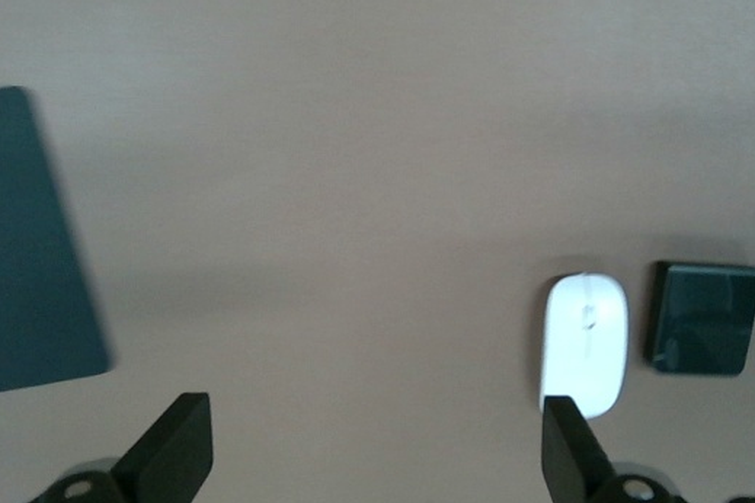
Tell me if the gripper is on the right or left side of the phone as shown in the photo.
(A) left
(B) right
A

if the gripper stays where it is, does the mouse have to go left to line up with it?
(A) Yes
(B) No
A

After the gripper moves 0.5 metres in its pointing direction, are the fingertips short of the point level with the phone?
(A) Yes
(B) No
B

